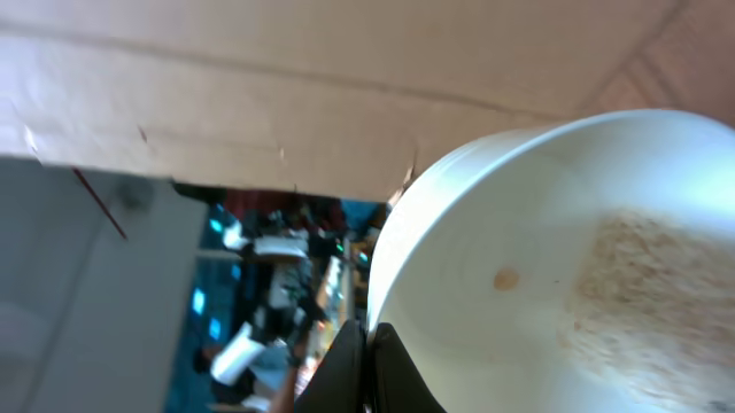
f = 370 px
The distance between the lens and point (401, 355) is 2.9 in.
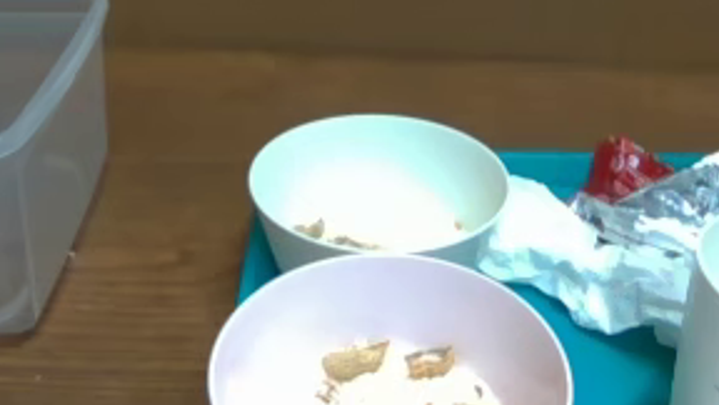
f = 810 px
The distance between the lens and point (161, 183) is 17.9 in.
